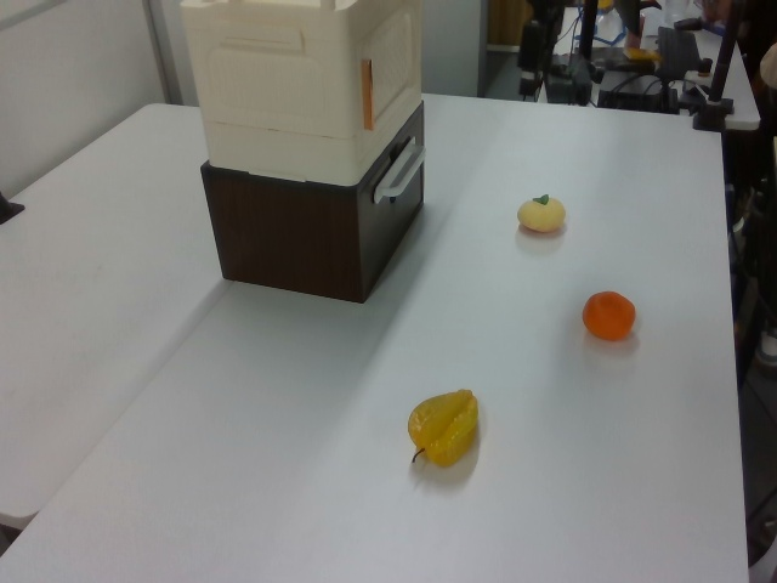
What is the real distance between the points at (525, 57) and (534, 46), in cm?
3.5
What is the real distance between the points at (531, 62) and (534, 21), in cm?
5.1
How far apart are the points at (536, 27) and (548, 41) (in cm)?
4.5
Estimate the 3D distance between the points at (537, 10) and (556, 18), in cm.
5.4
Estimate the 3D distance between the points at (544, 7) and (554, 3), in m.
0.013
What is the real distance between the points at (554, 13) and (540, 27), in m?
0.072
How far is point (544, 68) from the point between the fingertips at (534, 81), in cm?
4.4
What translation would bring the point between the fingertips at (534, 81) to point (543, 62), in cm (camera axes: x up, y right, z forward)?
3.5, 1.7, 2.4
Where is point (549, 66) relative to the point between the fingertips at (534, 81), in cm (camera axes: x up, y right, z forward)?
3.0, 2.6, 2.4
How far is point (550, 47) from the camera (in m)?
1.058
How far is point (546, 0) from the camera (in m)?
0.944
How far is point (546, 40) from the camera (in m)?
0.977
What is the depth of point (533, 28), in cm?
94.0
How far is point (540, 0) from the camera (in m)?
0.946
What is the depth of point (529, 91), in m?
1.003
